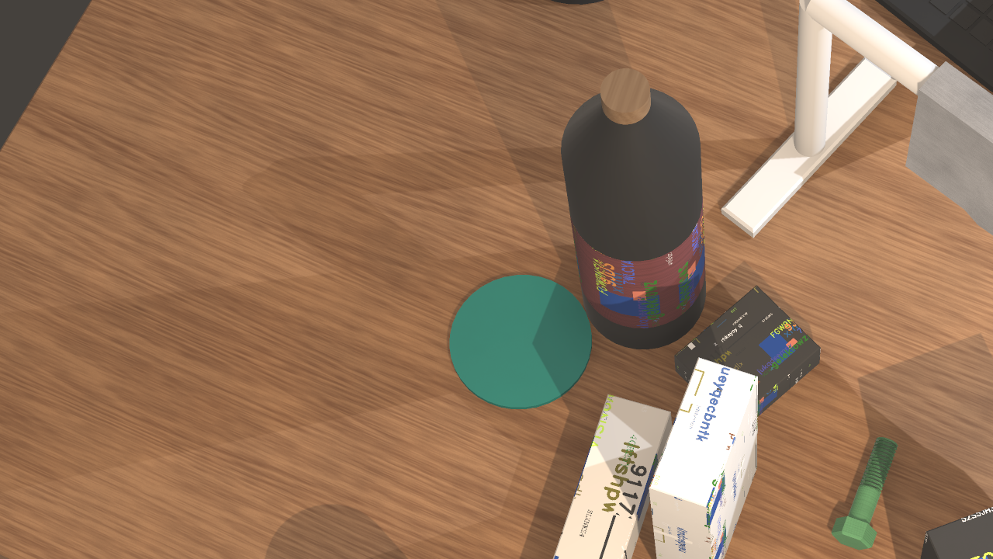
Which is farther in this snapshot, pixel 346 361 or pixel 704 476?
pixel 346 361

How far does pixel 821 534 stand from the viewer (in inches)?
68.76

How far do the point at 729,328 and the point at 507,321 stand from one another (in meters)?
0.160

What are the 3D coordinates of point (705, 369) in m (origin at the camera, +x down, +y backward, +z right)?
(0.056, -1.613, 0.131)

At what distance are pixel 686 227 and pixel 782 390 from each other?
17.9 cm

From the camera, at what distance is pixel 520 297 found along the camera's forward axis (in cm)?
183.1

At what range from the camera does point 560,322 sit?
5.974 ft

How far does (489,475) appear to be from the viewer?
1785 mm

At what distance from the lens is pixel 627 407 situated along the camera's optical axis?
1752 millimetres

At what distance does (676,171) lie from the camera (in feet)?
5.226

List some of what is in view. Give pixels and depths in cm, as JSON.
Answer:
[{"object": "bolt", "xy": [866, 498], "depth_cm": 173.3}, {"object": "bottle", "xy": [636, 212], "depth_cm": 160.0}]

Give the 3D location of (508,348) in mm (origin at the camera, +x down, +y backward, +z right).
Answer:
(49, -1816, 9)

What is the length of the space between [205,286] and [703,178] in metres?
0.369

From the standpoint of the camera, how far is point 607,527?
171.9 cm

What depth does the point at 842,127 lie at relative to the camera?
1.853 metres

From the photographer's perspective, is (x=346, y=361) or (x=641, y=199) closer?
(x=641, y=199)

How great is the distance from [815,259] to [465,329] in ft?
0.835

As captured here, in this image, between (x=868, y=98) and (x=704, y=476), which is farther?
(x=868, y=98)
